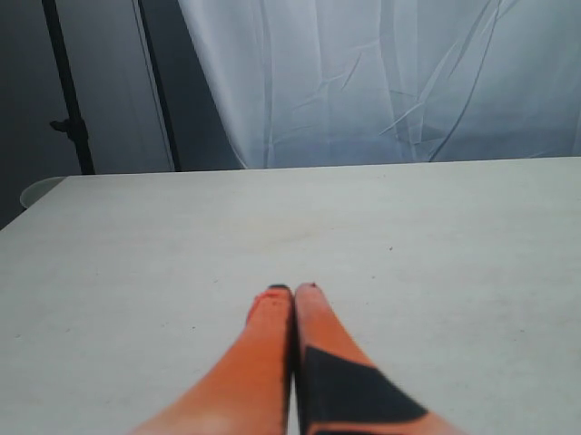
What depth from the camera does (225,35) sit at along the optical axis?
0.712 meters

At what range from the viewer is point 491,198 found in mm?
573

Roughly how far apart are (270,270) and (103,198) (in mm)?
324

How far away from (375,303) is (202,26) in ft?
1.689

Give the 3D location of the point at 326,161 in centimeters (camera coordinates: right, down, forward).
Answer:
(6.7, -6.4, 80.3)

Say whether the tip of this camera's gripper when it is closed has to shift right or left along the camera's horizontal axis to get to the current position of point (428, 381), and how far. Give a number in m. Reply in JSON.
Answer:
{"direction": "right", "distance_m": 0.102}

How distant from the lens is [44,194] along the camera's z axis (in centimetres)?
70.5

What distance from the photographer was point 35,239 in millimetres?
567

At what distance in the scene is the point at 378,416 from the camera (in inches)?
2.49

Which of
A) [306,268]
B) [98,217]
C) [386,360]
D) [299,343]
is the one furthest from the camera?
[98,217]

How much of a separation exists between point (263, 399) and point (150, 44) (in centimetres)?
106.5

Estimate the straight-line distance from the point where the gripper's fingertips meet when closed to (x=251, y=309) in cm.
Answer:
30.2

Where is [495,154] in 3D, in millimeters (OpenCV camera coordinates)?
(358, -75, 782)

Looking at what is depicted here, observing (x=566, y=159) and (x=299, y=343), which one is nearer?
(x=299, y=343)

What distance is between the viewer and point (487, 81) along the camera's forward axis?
0.723m

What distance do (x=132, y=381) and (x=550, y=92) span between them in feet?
2.377

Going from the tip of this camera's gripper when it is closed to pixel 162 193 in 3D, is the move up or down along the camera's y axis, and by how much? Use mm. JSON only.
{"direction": "up", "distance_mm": 38}

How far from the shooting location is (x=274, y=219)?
1.863 feet

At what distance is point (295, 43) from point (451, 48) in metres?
0.245

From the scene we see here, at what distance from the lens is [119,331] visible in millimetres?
406

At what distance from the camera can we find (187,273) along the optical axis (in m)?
0.479

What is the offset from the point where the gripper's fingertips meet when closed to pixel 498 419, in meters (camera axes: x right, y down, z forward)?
(0.139, 0.117, 0.184)

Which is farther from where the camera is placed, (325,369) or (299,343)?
(299,343)

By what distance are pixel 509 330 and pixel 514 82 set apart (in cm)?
48.7

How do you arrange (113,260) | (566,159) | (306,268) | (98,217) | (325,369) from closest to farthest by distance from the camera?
(325,369) → (306,268) → (113,260) → (98,217) → (566,159)

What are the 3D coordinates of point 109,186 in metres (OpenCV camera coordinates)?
(-0.279, -0.017, 0.698)

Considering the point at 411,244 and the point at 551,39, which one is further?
the point at 551,39
